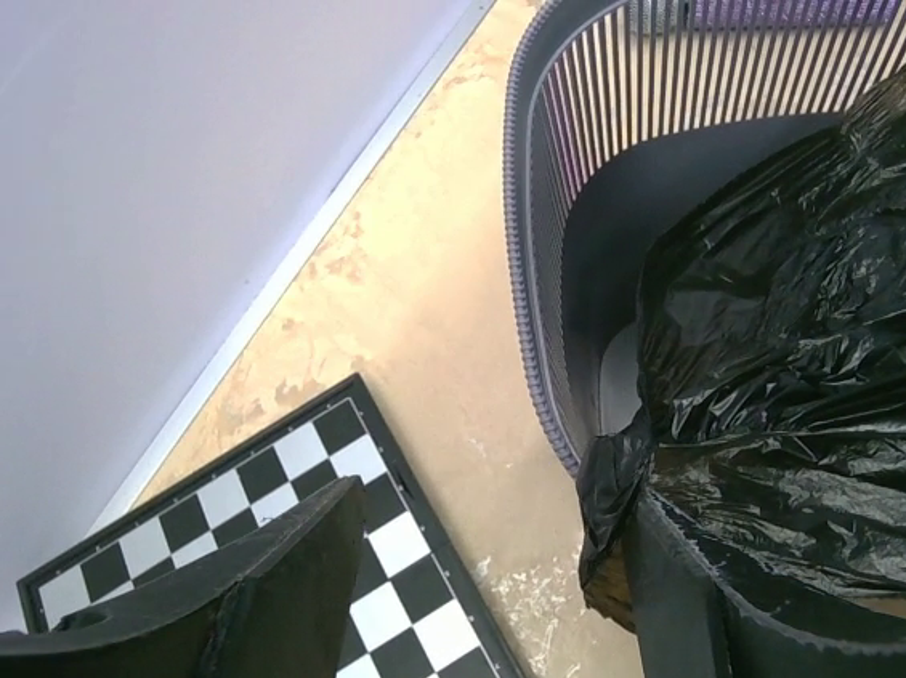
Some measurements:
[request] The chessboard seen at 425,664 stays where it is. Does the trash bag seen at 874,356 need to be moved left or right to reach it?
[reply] Left
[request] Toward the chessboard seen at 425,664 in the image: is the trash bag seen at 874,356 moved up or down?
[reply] Down
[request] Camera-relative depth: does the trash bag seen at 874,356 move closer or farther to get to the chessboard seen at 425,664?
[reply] Farther
